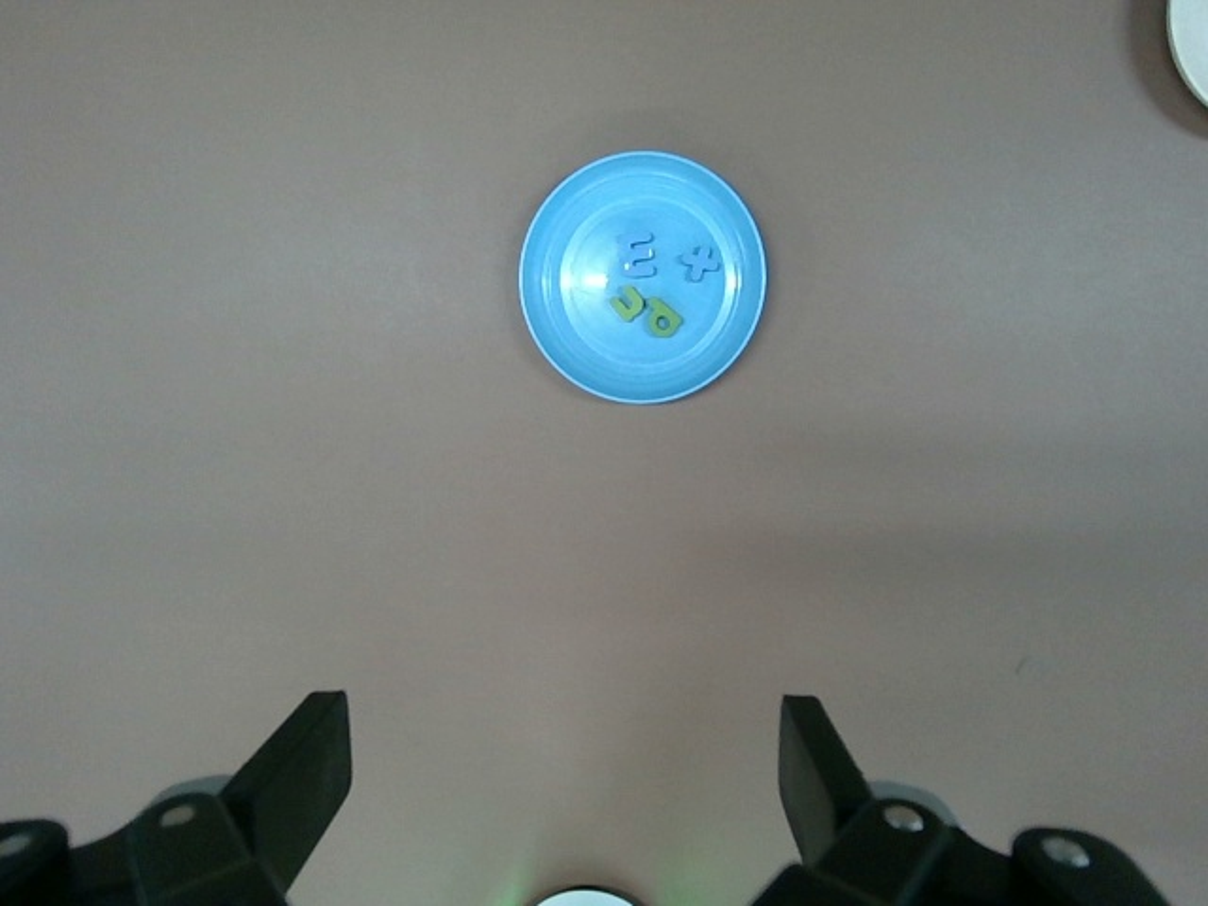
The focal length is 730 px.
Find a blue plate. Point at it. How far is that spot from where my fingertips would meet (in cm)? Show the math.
Where the fingertips would meet: at (564, 737), depth: about 16.4 cm
Blue plate: at (644, 268), depth: about 60.7 cm
Forward = object depth - fingertip depth = 60.7 - 16.4 = 44.3 cm
Right of the fingertips: about 3.9 cm
Down from the fingertips: about -22.2 cm
Distance = sqrt(forward^2 + right^2 + down^2) = sqrt(44.3^2 + 3.9^2 + (-22.2)^2) = 49.7 cm
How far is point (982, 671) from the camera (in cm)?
65.2
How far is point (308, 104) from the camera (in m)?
0.604
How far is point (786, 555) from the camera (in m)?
0.644
